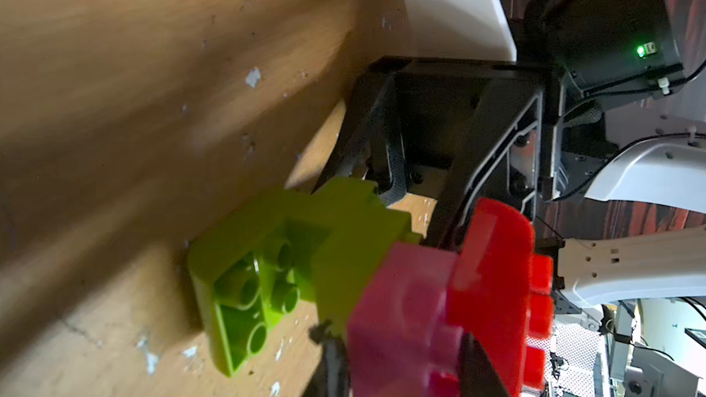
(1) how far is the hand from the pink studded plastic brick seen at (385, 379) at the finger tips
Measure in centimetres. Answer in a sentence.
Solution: From the fingertips, the distance to the pink studded plastic brick seen at (385, 379) comes to 1.4 cm.
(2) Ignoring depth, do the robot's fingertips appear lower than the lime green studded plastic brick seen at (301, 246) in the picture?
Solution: Yes.
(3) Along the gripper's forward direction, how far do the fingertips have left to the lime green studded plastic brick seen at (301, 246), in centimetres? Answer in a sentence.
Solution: Moving straight along its axis, the tool tip reaches the level of the lime green studded plastic brick seen at (301, 246) after 3.7 cm.
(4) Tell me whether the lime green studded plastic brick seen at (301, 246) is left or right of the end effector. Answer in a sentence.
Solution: To reach the lime green studded plastic brick seen at (301, 246), the hand has to go left.
